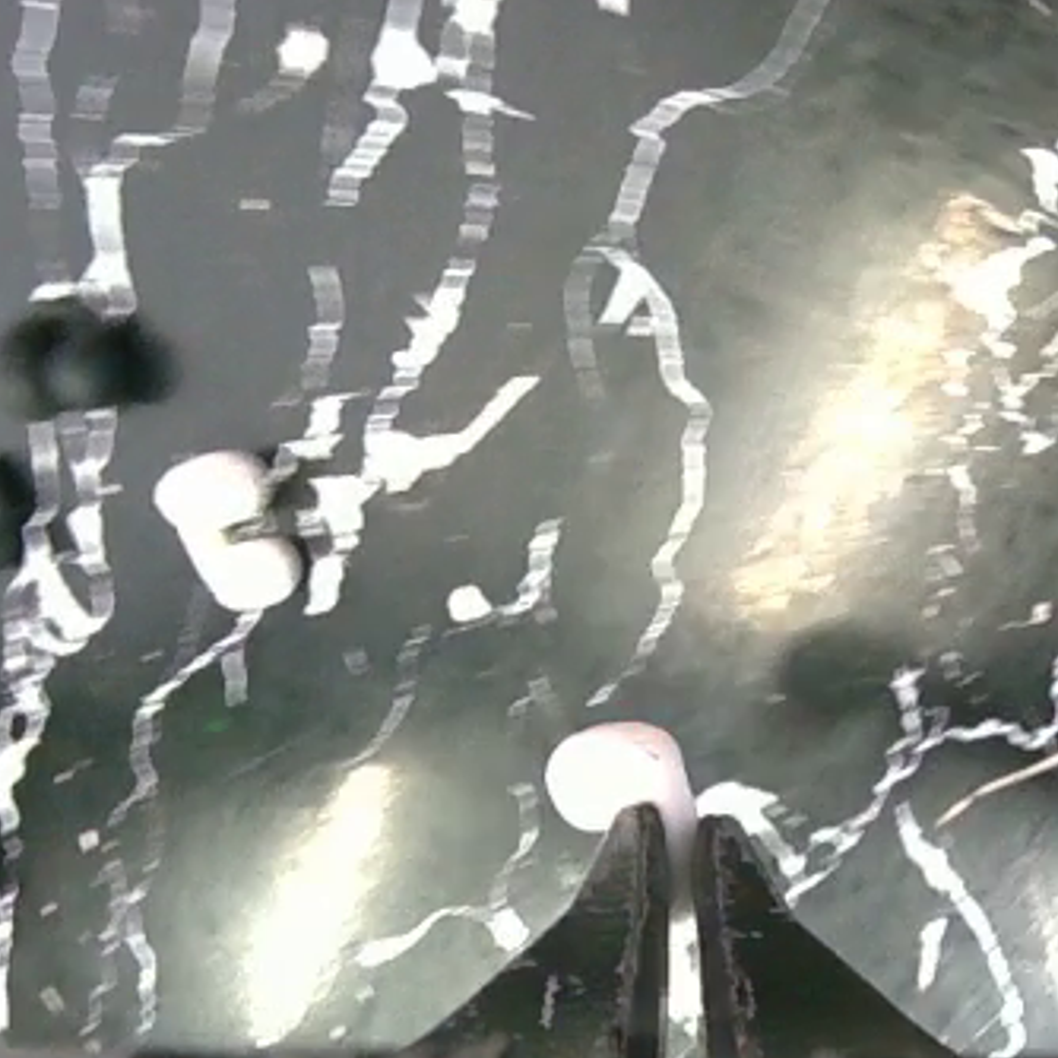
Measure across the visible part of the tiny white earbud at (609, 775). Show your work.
Actual span ≈ 1.9 cm
Endpoints: (551, 754), (693, 806)
Apparent span = √((693 - 551)² + (806 - 754)²) = 151 px
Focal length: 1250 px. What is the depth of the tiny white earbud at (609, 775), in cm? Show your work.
Depth = focal length × actual span / apparent span = 1250 × 1.9 / 151 = 15.7 cm
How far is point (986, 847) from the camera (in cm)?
16.7
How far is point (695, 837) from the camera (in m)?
0.139
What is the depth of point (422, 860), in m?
0.223
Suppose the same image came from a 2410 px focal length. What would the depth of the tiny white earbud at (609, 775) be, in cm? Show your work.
Depth = focal length × actual span / apparent span = 2410 × 1.9 / 151 = 30.3 cm
